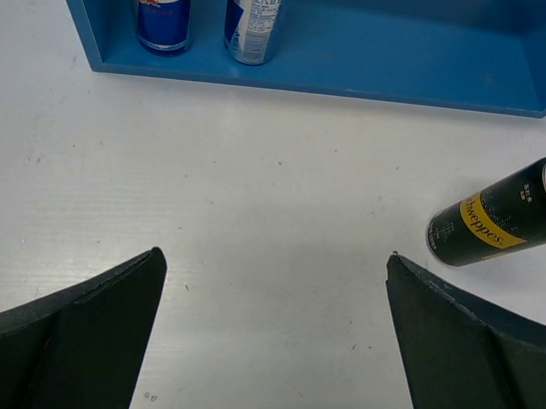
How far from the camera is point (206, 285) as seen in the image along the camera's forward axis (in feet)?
1.06

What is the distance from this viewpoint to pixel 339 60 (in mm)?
423

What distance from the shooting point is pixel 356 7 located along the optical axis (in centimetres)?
45.5

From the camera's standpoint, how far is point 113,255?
31.9 cm

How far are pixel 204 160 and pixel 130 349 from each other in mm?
257

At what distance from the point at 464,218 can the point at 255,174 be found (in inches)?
7.36

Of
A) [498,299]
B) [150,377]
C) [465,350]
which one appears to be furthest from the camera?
[498,299]

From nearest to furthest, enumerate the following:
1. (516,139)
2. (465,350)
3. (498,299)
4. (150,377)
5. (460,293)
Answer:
(465,350)
(460,293)
(150,377)
(498,299)
(516,139)

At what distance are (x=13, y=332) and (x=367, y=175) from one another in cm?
35.1

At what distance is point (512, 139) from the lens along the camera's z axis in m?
0.45

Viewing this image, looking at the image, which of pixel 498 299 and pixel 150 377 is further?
pixel 498 299

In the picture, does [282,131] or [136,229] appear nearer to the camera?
[136,229]

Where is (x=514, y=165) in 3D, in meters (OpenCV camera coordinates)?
(0.276, -0.045, 0.432)

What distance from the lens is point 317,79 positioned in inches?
16.08

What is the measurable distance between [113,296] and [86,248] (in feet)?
0.77

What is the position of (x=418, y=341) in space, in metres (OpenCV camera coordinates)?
(0.042, 0.040, 0.110)

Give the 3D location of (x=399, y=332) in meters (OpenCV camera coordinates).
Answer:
(0.043, 0.043, 0.129)

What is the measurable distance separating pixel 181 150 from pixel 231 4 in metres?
0.13

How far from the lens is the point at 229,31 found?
0.36 m

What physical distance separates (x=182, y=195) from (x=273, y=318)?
0.435ft

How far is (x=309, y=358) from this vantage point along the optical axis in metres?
0.32

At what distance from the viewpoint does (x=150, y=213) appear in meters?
0.34

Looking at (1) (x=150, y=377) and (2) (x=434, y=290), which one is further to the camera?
(1) (x=150, y=377)
